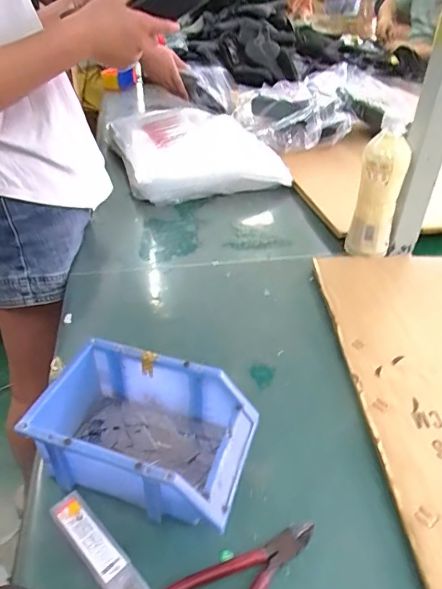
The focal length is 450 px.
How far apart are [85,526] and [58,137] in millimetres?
466

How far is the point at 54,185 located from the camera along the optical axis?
617 mm

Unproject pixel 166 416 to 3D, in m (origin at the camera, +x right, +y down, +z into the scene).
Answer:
(-0.056, 0.125, 0.459)

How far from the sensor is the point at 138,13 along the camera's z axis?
0.55 m

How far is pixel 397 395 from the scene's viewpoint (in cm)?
47.7

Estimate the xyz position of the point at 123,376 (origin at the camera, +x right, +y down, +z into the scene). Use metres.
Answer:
(-0.099, 0.083, 0.453)

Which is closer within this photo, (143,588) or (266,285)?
(143,588)

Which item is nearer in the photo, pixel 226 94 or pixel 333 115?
pixel 333 115

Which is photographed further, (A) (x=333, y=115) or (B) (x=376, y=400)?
(A) (x=333, y=115)

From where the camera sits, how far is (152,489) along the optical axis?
0.35m

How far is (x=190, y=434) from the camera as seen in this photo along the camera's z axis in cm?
44.5

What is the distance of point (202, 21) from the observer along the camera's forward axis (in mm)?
2116

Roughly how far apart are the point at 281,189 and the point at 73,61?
0.50 m

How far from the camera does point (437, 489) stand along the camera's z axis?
39.3 centimetres

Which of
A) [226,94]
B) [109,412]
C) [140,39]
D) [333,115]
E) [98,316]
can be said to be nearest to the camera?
[109,412]

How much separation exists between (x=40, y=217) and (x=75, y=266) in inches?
4.08

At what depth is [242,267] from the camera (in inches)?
27.56

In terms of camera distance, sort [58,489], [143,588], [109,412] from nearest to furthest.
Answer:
[143,588] → [58,489] → [109,412]

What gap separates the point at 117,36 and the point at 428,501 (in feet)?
2.01

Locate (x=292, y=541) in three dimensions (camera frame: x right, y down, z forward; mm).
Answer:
(58, 200, 361)

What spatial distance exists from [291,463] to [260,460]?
0.03 meters

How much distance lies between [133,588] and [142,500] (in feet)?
0.21

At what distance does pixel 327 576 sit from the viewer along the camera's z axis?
1.142 feet
